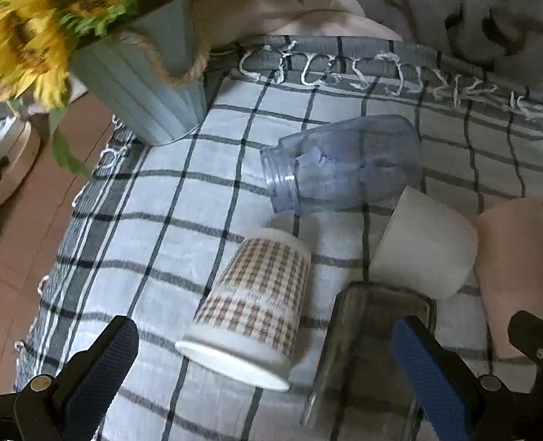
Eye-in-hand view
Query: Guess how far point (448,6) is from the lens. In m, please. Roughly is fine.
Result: 0.24
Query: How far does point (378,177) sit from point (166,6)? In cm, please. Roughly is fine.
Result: 22
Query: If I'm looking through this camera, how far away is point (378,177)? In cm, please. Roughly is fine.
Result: 23
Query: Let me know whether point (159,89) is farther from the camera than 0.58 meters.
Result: No.
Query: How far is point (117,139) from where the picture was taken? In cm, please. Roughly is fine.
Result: 36
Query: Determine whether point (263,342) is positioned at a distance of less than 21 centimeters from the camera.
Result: Yes.
